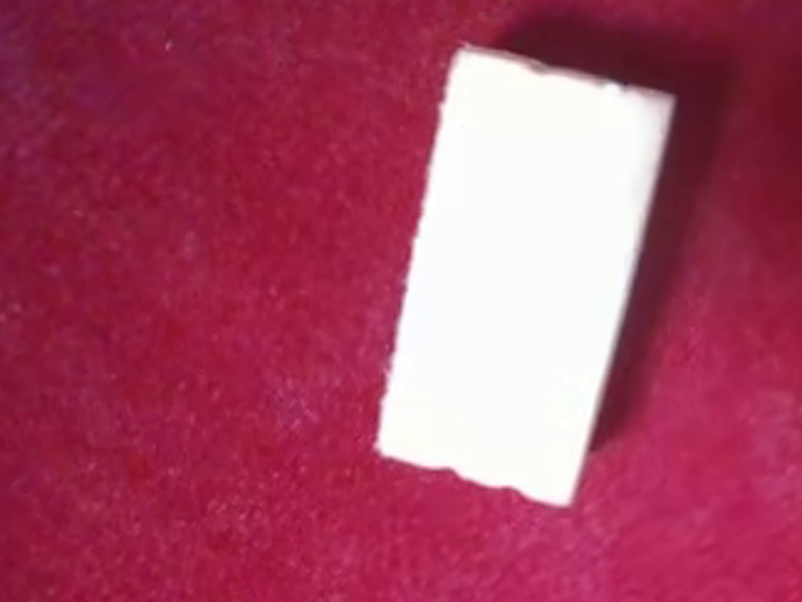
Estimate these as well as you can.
Quick check: width of the block at (550, 154)? Report lengths in millimeters. Roughly is fine. Leave out the unit.

35

what length is the block at (550, 154)
Report lengths in millimeters. Roughly is fine. Leave out the unit.

66

